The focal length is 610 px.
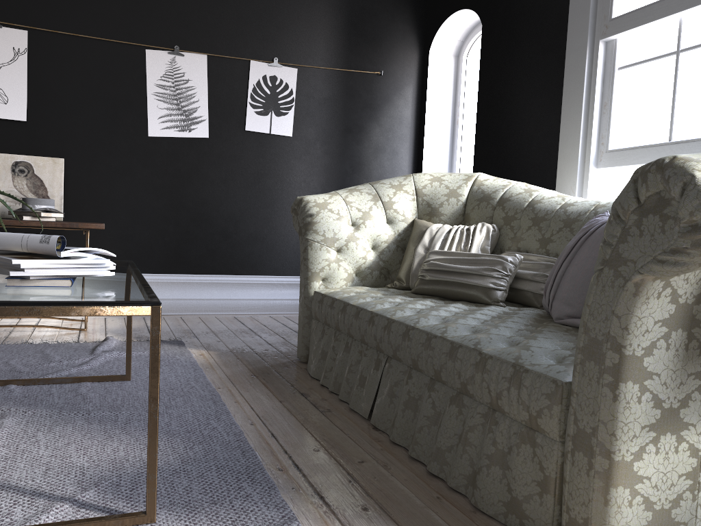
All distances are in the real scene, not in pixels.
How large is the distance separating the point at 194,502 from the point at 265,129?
3.89 meters

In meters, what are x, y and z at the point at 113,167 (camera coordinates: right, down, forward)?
(-1.82, -0.83, 4.66)

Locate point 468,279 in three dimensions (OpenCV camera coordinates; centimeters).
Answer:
(54, 2, 277)

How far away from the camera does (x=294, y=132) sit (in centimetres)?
517

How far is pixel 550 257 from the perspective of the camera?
276 centimetres

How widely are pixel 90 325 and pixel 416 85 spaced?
346 centimetres

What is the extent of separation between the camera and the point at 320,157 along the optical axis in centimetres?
528

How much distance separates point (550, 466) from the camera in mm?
1512

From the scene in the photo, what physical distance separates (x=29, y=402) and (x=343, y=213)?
1822 millimetres

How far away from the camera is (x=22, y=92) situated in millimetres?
4384

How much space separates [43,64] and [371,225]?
2831 millimetres

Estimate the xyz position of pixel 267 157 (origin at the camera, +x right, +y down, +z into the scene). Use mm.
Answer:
(-699, -991, 5104)

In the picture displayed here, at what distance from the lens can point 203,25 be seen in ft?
15.8

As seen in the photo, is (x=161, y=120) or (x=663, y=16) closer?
(x=663, y=16)

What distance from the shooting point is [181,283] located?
4.92 metres

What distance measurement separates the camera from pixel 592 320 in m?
1.38

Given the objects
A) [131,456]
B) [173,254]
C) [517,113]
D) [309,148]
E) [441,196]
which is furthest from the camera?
[309,148]

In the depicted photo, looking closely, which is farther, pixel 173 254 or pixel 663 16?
pixel 173 254

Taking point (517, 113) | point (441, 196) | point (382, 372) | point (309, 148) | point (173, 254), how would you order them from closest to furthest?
point (382, 372)
point (441, 196)
point (517, 113)
point (173, 254)
point (309, 148)

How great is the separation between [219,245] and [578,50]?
119 inches

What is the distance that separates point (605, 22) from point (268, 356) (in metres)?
2.69

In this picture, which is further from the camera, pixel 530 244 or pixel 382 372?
pixel 530 244

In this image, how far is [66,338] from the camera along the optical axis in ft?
12.3
